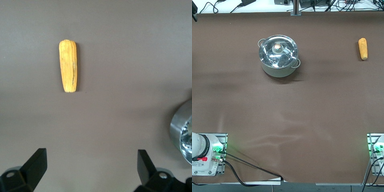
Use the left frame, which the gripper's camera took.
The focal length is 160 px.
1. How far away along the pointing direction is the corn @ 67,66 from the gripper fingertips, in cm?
around 30.4 centimeters
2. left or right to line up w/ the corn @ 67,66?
left
